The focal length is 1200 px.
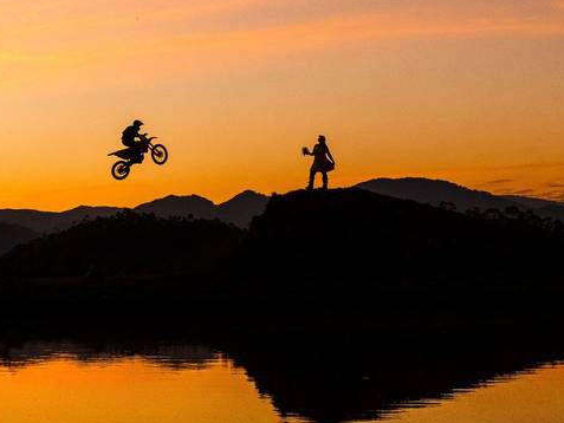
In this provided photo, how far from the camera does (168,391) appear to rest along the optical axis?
3121cm

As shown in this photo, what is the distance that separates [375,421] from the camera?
994 inches

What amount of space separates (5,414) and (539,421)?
12.2 metres

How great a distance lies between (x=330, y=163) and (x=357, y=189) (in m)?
4.49

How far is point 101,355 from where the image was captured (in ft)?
134

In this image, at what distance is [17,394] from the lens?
31.7 metres

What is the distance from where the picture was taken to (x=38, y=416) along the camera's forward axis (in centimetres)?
2773

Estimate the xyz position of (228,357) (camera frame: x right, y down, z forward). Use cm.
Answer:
(-170, 464, 3834)

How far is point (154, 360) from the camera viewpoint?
126 ft

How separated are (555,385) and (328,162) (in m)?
31.2

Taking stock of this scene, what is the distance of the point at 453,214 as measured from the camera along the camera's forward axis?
211 feet

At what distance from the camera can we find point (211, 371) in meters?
35.0

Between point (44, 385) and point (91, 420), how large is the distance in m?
6.83

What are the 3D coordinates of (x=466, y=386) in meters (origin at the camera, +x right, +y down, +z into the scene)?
(4.50, 4.29, 29.75)

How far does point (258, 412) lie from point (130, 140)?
2852cm

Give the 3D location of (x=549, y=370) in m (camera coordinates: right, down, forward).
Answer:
(7.20, 4.29, 32.93)

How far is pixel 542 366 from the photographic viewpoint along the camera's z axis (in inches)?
1326
